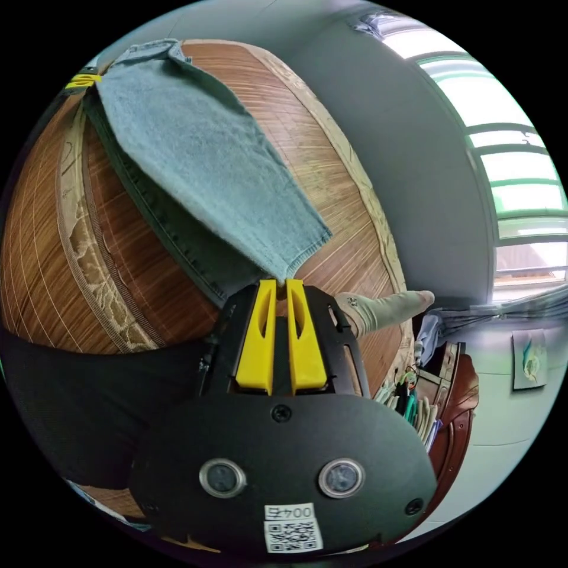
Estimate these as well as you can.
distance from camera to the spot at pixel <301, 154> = 14.3 in
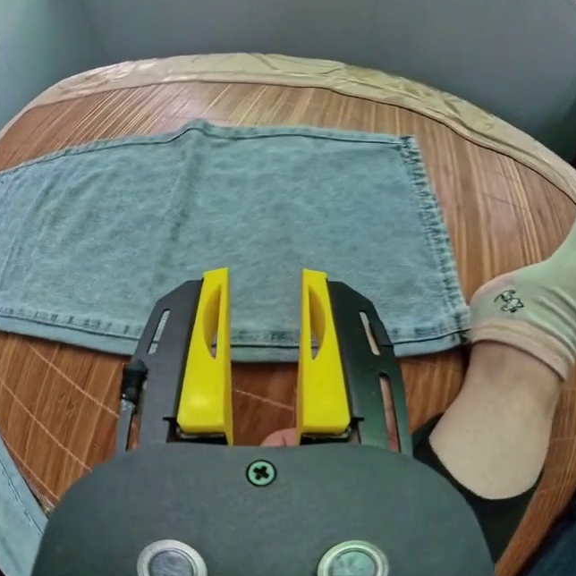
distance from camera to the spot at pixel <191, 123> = 10.6 in
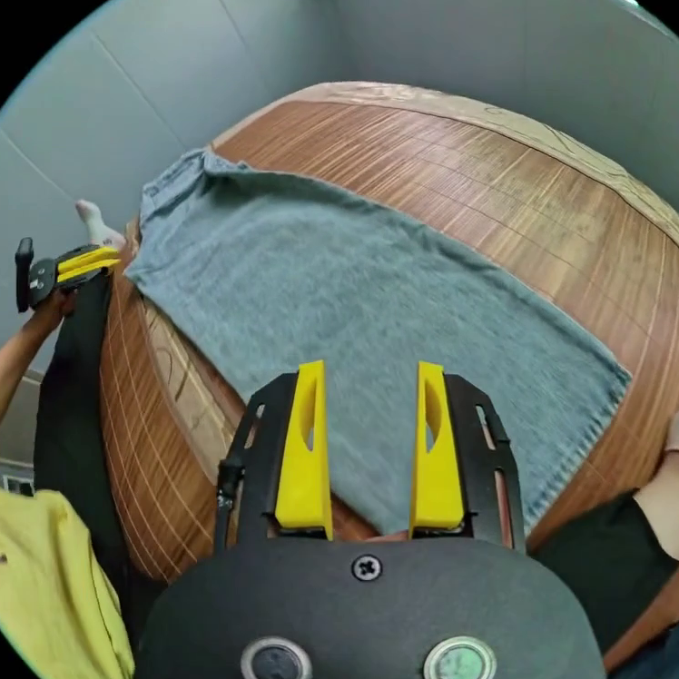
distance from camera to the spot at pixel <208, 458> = 11.2 in
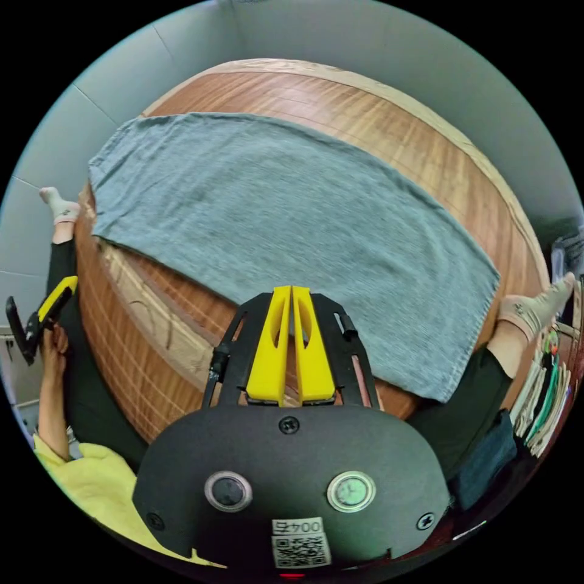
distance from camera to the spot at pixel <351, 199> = 8.5 in
